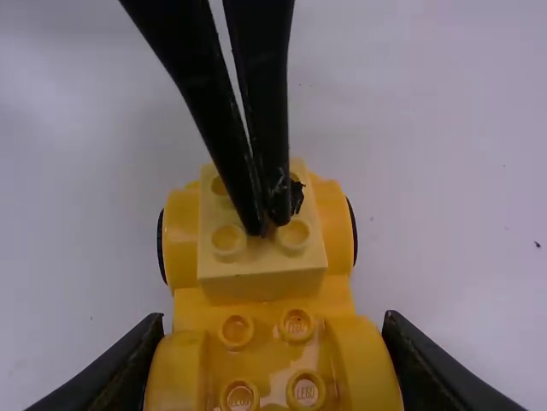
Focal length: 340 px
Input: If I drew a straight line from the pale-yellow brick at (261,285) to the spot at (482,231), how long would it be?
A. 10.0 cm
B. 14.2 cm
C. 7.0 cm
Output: A. 10.0 cm
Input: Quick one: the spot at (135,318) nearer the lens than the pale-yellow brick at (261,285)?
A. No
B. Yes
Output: A. No
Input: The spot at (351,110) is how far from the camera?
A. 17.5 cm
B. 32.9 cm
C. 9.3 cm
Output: A. 17.5 cm
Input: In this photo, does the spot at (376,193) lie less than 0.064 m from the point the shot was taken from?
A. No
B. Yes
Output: A. No
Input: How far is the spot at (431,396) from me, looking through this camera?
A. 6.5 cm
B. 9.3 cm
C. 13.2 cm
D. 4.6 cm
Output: A. 6.5 cm
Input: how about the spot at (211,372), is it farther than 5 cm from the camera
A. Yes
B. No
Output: A. Yes
